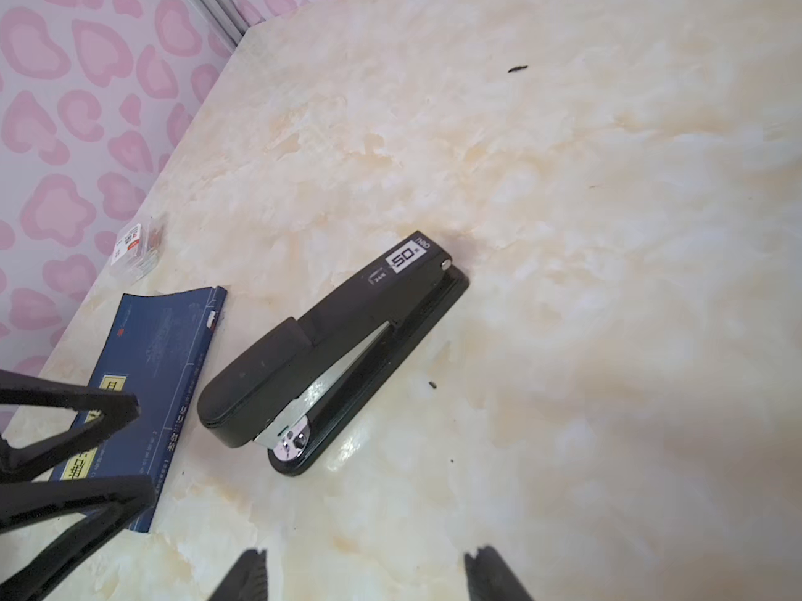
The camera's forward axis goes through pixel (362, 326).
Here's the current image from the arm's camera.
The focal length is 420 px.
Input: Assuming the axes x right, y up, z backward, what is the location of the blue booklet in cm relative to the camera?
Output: (-18.0, 0.6, -37.3)
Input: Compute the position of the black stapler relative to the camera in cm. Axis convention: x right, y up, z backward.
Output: (-3.7, -2.7, -20.3)
